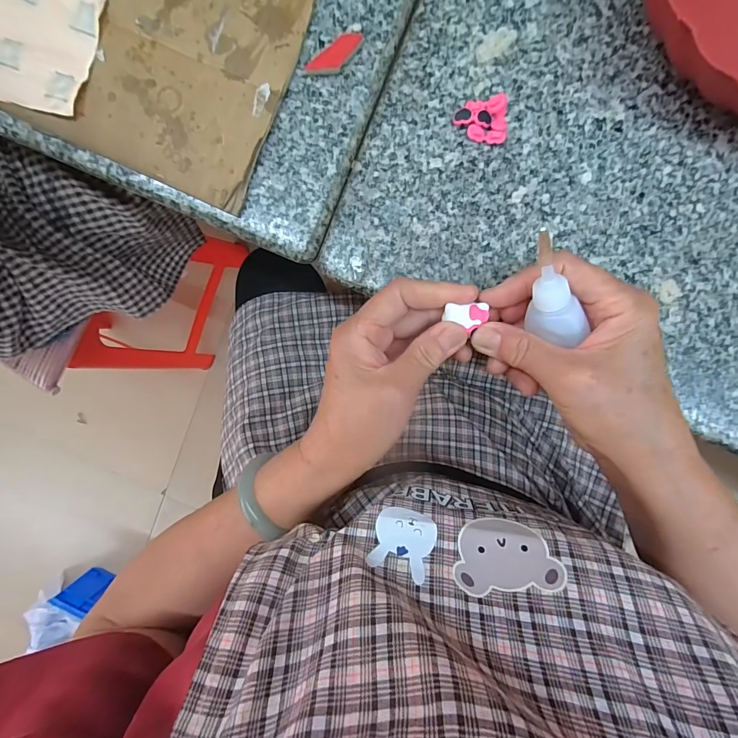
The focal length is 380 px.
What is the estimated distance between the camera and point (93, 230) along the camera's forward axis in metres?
0.45

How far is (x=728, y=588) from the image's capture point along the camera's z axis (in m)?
0.20

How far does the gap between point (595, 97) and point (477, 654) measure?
1.028ft

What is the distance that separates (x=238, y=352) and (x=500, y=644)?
15.23 inches

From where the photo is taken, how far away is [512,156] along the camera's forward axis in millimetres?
243

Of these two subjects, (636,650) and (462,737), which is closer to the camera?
(462,737)

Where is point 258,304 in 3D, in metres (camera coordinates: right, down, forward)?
(-0.138, -0.081, 0.471)

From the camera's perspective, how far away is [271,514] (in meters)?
0.23

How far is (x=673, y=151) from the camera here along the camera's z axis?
23.6cm

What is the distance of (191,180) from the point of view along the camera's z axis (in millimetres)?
253

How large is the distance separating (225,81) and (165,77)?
40 millimetres

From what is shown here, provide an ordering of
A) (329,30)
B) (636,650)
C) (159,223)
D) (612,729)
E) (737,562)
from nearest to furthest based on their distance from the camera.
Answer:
(612,729) → (636,650) → (737,562) → (329,30) → (159,223)

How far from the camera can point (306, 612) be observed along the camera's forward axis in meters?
0.17

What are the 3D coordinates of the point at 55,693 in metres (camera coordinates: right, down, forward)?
(-0.144, 0.149, 0.173)

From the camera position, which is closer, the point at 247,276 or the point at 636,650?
the point at 636,650

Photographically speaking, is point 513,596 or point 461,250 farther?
point 461,250

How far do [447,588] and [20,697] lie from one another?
0.20 metres

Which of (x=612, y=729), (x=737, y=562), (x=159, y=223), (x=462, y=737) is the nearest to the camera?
(x=462, y=737)

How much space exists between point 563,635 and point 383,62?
32.9 cm

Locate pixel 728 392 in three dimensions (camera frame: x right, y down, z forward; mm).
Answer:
(239, 16, 251)

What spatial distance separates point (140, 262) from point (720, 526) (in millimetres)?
641

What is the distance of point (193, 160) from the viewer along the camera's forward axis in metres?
0.25

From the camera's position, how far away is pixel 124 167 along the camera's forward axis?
0.26 m
